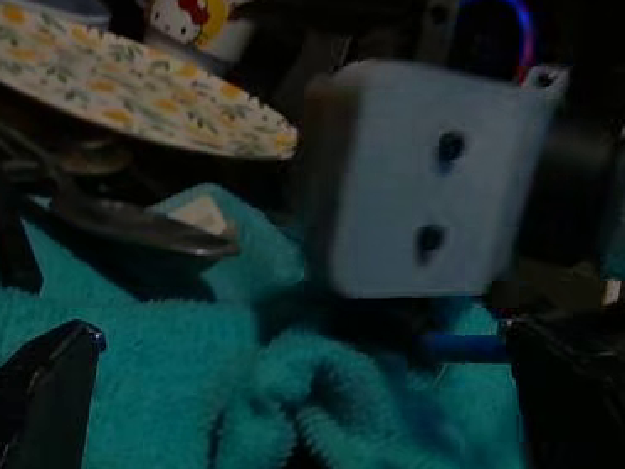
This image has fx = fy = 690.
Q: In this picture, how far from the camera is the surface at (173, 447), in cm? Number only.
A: 14.4
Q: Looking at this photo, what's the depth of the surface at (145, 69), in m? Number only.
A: 0.416
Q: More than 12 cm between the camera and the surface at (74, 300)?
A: Yes
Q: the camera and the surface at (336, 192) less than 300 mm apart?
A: Yes
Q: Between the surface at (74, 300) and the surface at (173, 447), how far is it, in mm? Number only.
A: 63
